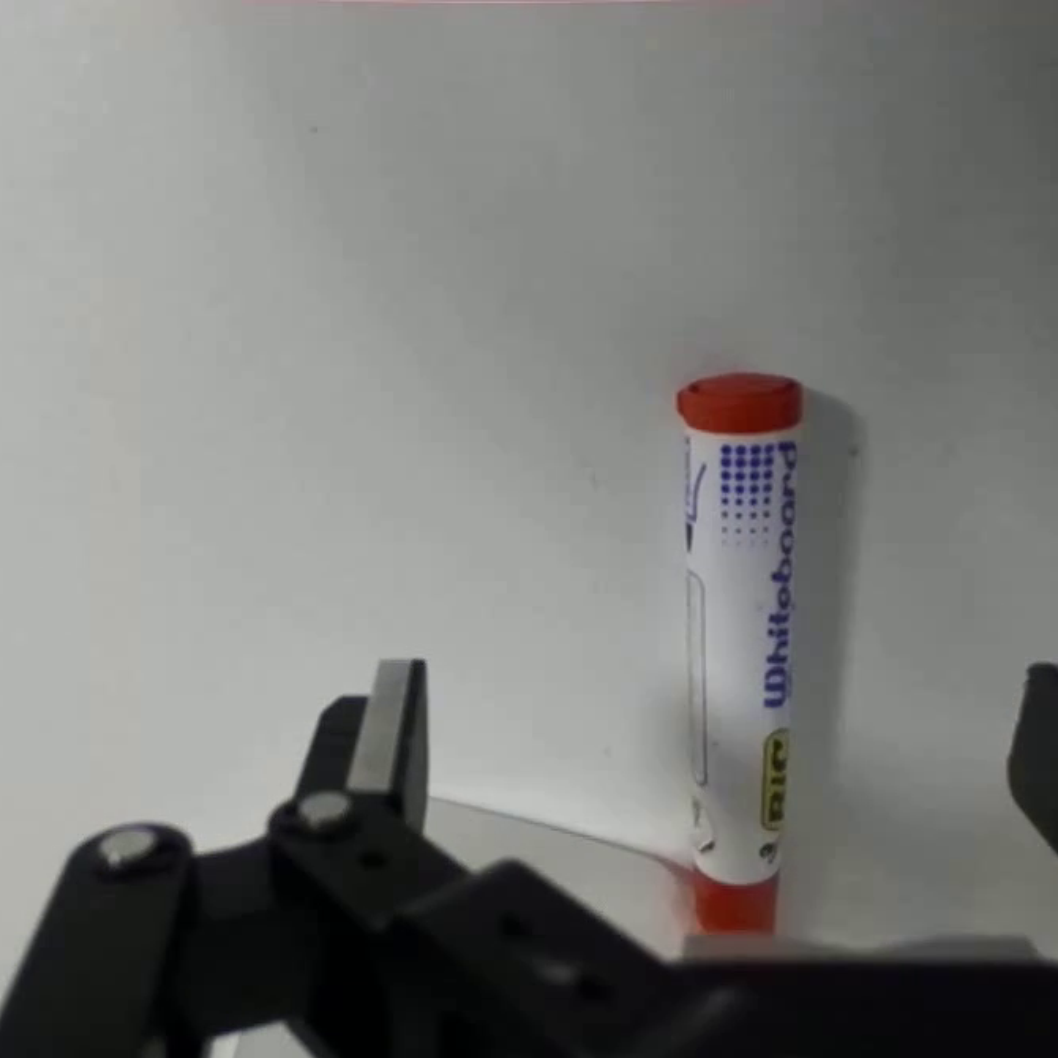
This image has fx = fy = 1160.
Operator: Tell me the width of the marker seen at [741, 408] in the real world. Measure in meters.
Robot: 0.019 m
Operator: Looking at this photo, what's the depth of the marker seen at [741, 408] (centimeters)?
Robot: 19.9 cm
